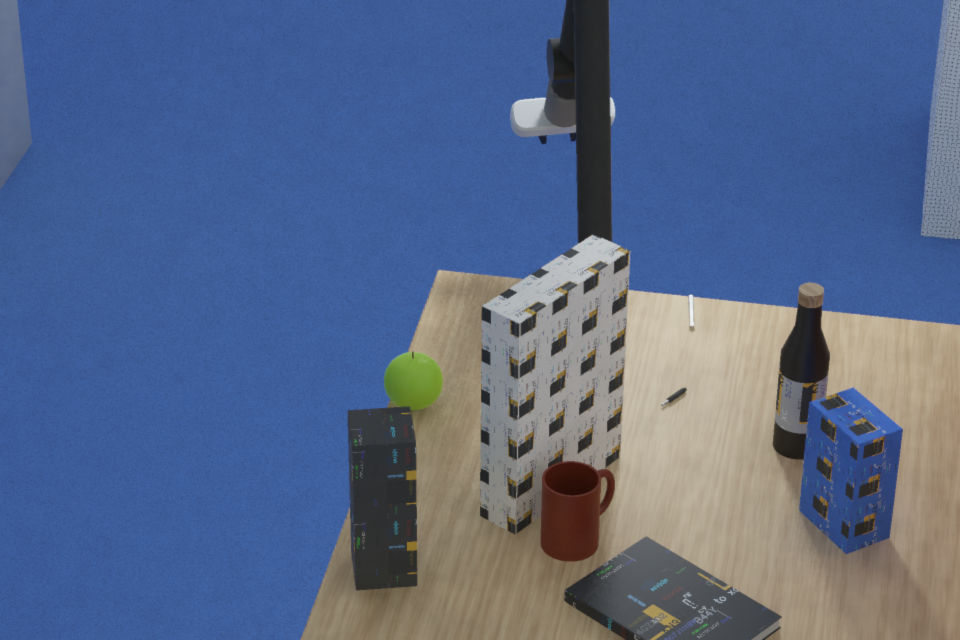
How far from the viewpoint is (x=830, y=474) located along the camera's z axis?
294.8cm

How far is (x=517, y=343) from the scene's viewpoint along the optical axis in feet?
9.323

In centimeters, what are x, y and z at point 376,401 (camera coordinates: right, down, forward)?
(-19.6, 15.5, 479.3)

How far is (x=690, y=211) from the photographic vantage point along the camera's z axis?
5382mm

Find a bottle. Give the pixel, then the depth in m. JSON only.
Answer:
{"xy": [801, 373], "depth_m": 3.050}

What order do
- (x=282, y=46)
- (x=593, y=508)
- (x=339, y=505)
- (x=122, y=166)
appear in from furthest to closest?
(x=282, y=46) → (x=122, y=166) → (x=339, y=505) → (x=593, y=508)

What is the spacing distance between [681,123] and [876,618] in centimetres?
293.8

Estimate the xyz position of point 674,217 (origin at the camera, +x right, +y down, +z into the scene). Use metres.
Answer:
(0.413, -0.218, 5.361)

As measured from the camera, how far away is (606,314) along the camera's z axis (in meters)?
2.967

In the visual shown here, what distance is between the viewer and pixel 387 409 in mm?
2848

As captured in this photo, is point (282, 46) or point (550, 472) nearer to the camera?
point (550, 472)

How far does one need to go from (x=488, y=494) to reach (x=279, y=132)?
277.3 centimetres

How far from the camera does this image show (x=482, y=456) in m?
2.969

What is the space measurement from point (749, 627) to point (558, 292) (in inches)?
17.10

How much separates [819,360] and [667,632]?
42.4 cm

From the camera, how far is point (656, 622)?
2.836m

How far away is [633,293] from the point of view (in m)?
3.432

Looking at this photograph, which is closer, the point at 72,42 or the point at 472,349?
the point at 472,349
